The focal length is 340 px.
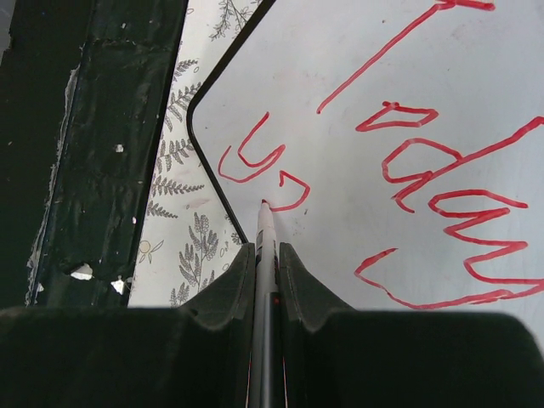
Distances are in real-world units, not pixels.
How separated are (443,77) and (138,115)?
7.75 inches

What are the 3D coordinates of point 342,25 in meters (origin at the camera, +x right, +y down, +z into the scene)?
(0.029, -0.076, 0.138)

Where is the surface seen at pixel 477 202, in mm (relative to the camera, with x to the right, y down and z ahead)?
(73, -2, 119)

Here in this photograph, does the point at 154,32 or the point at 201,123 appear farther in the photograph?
the point at 154,32

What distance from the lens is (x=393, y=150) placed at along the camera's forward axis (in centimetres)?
13.5

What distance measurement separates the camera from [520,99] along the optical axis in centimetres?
10.4

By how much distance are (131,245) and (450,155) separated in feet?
0.669

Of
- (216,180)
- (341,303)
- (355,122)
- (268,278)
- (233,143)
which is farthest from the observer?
(216,180)

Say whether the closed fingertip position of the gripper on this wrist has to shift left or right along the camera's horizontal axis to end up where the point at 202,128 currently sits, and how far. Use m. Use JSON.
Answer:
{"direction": "left", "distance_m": 0.044}

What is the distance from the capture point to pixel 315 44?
0.487 feet

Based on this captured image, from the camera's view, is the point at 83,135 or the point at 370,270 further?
the point at 83,135

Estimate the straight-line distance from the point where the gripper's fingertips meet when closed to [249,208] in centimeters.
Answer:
6.2

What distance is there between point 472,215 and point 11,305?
0.284 m

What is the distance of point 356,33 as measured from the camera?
0.135 meters

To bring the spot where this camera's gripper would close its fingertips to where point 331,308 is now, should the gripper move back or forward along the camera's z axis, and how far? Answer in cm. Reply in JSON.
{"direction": "back", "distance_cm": 7.1}

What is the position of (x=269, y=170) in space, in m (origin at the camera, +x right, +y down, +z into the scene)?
(-0.001, -0.021, 0.186)

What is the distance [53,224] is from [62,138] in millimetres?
61

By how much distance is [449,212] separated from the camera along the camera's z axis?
0.126 m

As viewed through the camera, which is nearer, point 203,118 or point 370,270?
point 370,270

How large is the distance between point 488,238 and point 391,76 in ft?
0.230

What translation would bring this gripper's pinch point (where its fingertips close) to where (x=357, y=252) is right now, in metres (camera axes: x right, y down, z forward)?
(0.041, 0.002, 0.008)

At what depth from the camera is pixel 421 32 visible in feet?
0.390

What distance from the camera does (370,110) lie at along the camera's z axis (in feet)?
0.455

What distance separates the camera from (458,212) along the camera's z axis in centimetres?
12.4

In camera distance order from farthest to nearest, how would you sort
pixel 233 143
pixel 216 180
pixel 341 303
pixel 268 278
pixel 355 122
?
1. pixel 216 180
2. pixel 233 143
3. pixel 355 122
4. pixel 268 278
5. pixel 341 303

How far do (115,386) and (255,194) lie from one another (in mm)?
172

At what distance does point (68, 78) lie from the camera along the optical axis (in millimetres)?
235
